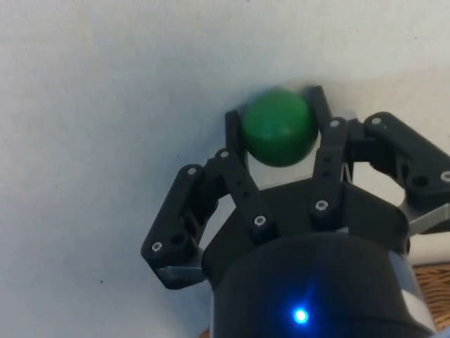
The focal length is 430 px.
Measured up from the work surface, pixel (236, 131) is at 2.7 centimetres.
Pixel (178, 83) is 0.0 centimetres above the work surface.
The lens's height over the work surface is 22.0 centimetres.
